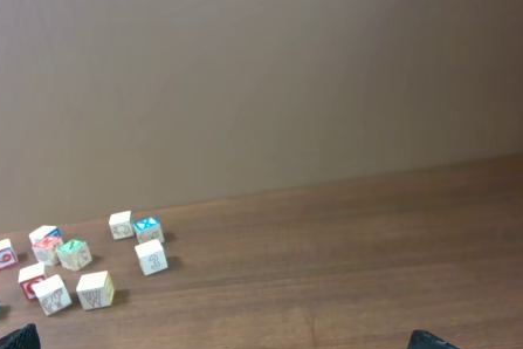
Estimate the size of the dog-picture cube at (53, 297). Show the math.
Actual size ≈ 3.9 cm
Opposite edges: (45, 279), (60, 310)
Size in pixels = √((60 - 45)² + (310 - 279)²) = 34 px
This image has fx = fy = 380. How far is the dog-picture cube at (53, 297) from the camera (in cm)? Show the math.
Depth = focal length × actual size / size in pixels = 380 × 3.9 / 34 = 43.6 cm
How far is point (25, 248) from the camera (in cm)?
58.9
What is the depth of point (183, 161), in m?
0.61
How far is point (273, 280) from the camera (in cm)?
41.6
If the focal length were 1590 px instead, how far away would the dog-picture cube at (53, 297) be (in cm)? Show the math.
Depth = focal length × actual size / size in pixels = 1590 × 3.9 / 34 = 182.4 cm
